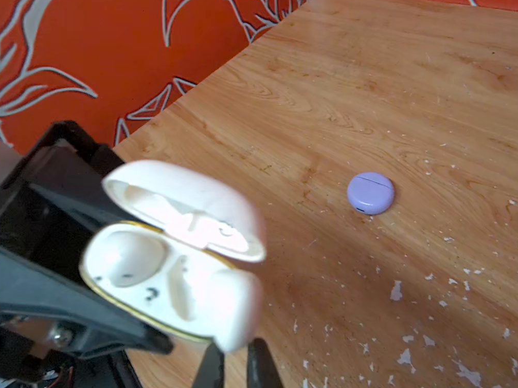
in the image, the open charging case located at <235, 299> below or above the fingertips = above
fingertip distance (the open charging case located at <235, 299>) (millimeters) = 15
